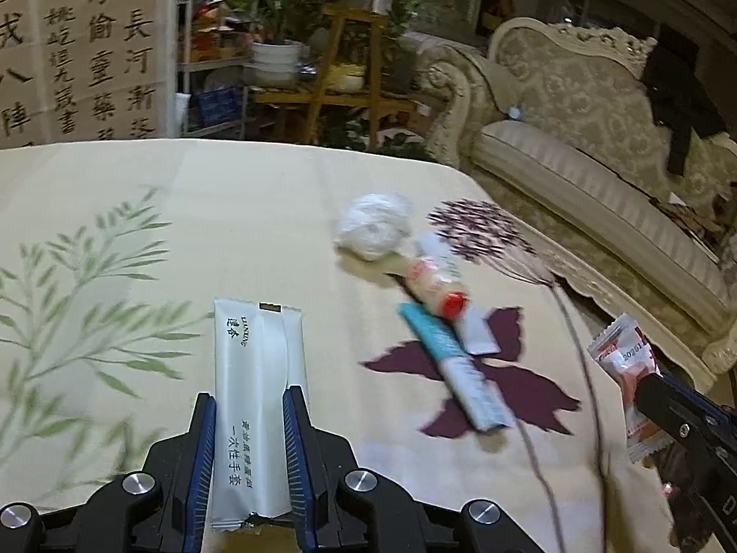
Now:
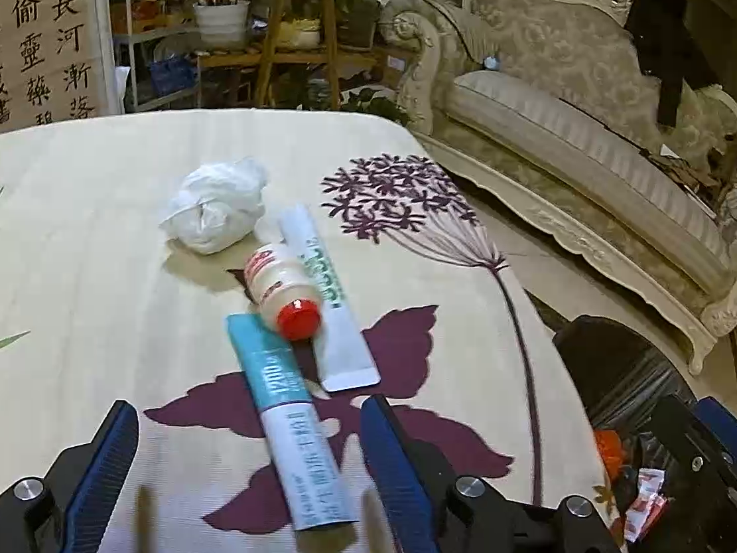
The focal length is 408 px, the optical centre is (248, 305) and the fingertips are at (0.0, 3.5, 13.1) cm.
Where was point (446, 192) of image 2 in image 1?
[512, 231]
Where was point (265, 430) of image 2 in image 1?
[444, 375]
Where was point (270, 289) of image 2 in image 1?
[434, 286]
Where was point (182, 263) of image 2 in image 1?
[352, 265]
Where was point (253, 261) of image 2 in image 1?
[417, 267]
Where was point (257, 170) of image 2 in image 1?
[405, 202]
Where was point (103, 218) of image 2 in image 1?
[272, 225]
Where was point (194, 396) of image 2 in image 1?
[393, 354]
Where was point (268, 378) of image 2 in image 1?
[441, 343]
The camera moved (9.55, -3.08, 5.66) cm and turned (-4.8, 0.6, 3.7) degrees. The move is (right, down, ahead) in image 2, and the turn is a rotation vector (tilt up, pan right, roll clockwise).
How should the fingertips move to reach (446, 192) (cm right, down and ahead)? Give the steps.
Same point in image 1: (512, 231)
Lens distortion: too large to triangulate
Estimated depth ≈ 24.8 cm
Right of the camera ≈ 13.6 cm
Down from the camera ≈ -7.7 cm
From the fingertips = (right, down, depth) − fingertips = (13.6, -7.7, 24.8) − (0.0, 3.5, 13.1) = (13.6, -11.2, 11.7) cm
Between the fingers? no
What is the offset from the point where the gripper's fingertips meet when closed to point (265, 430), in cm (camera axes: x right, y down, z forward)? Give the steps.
Same point in image 1: (444, 375)
Lens distortion: too large to triangulate
Estimated depth ≈ 13.8 cm
Right of the camera ≈ 0.6 cm
Down from the camera ≈ 4.4 cm
From the fingertips = (right, down, depth) − fingertips = (0.6, 4.4, 13.8) − (0.0, 3.5, 13.1) = (0.6, 0.9, 0.7) cm
Between the fingers? maybe
